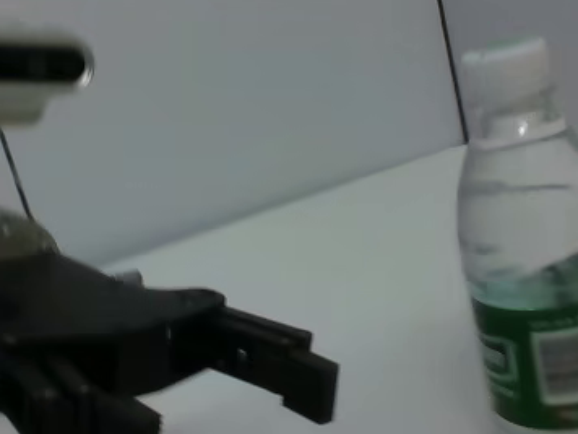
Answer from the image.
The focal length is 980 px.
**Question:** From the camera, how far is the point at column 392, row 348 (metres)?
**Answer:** 0.561 m

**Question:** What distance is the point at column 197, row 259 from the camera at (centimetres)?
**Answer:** 79.0 cm

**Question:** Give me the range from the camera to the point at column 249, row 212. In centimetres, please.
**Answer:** 88.2 cm

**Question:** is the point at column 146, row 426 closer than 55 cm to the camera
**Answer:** yes

